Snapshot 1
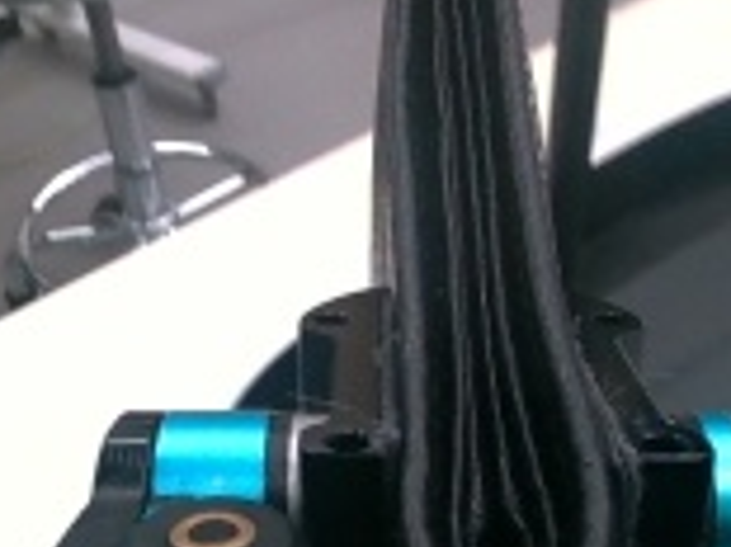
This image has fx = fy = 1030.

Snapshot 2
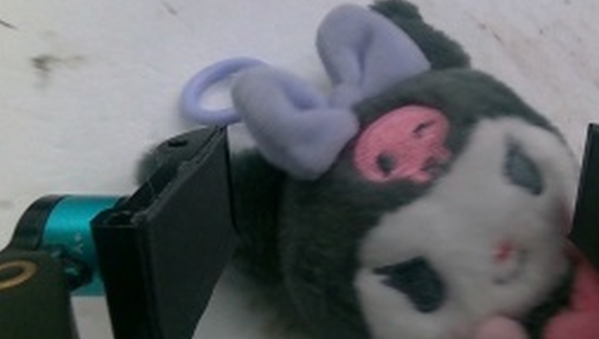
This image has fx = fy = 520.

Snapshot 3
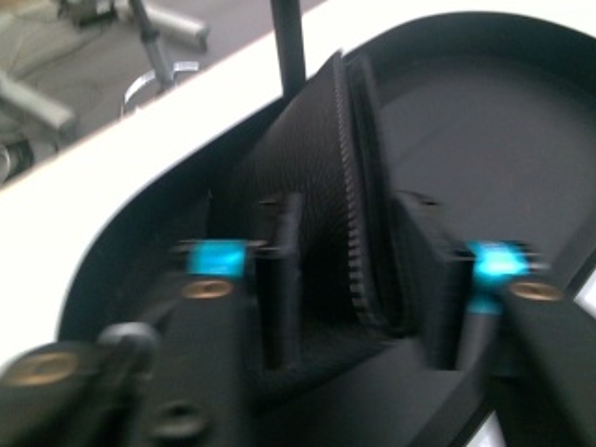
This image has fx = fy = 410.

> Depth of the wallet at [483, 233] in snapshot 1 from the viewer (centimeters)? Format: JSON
{"answer_cm": 9.6}
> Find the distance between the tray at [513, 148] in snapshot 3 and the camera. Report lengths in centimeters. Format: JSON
{"answer_cm": 21.2}
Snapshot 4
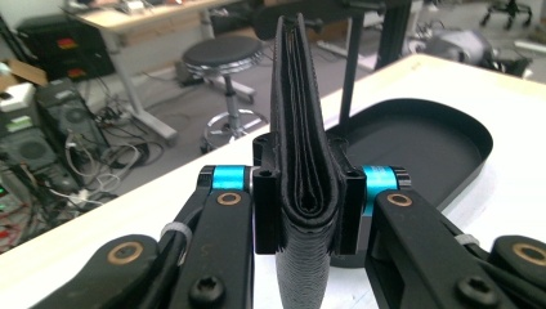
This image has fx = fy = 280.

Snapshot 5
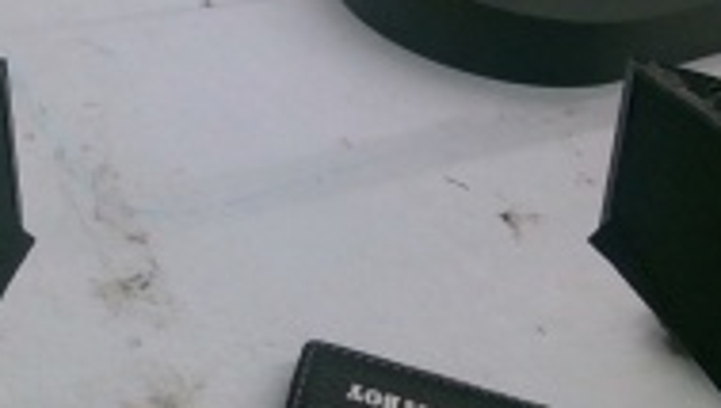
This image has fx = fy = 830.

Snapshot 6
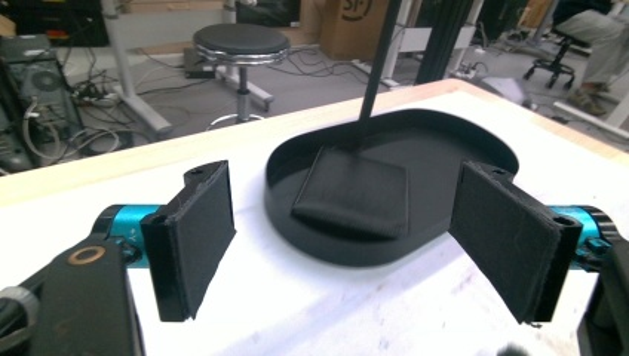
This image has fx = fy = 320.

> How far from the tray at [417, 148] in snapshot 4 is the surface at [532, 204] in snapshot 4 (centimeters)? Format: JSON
{"answer_cm": 12.6}
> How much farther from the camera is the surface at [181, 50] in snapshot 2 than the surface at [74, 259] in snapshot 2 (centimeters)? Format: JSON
{"answer_cm": 8.5}
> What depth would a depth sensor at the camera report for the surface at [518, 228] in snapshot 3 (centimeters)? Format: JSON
{"answer_cm": 18.2}
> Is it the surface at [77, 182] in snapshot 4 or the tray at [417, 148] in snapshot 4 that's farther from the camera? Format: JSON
{"answer": "surface at [77, 182] in snapshot 4"}
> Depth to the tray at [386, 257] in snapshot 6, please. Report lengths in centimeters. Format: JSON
{"answer_cm": 24.6}
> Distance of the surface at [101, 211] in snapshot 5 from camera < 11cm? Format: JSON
{"answer": false}
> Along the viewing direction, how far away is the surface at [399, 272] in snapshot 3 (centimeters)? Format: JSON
{"answer_cm": 9.5}
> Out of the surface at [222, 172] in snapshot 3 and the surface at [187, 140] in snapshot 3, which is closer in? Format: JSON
{"answer": "surface at [222, 172] in snapshot 3"}
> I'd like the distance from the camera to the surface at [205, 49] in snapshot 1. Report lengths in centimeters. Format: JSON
{"answer_cm": 192.6}
